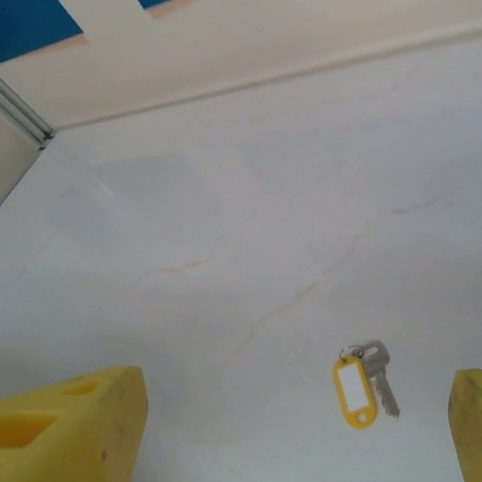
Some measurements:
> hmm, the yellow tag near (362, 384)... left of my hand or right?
right
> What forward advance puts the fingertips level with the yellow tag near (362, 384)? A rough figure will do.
15 centimeters
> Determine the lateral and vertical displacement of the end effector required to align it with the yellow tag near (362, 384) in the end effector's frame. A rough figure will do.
right 4 centimeters, then down 15 centimeters
